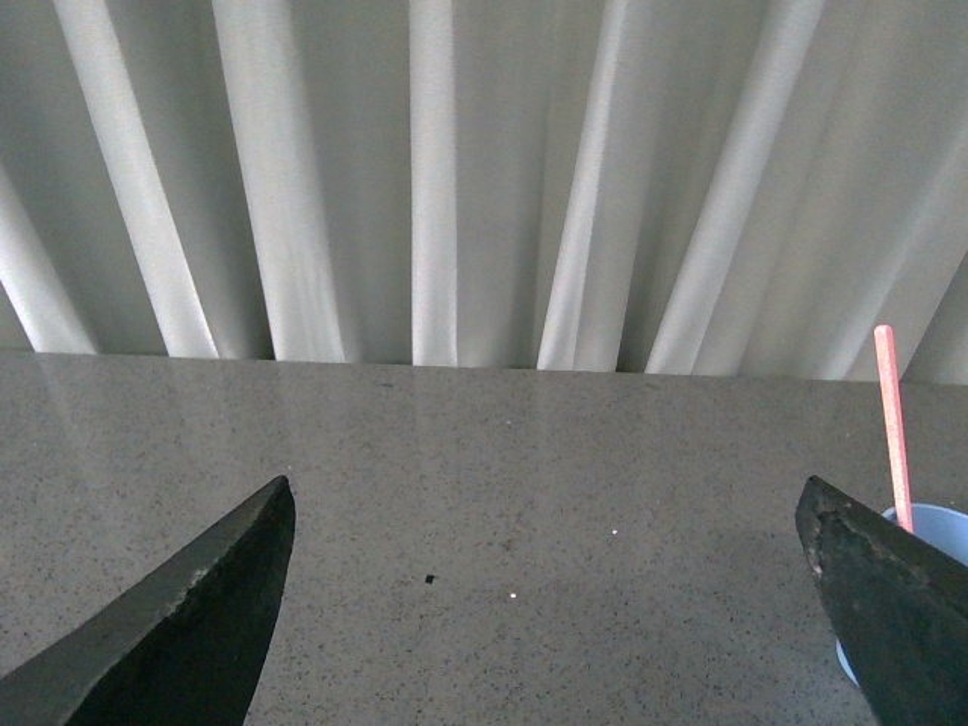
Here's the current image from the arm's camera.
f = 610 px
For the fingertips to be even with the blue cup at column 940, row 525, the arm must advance 173 mm.
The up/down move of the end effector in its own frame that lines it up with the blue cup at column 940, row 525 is 176 mm down.
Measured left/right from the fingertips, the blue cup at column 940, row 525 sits 251 mm to the right.
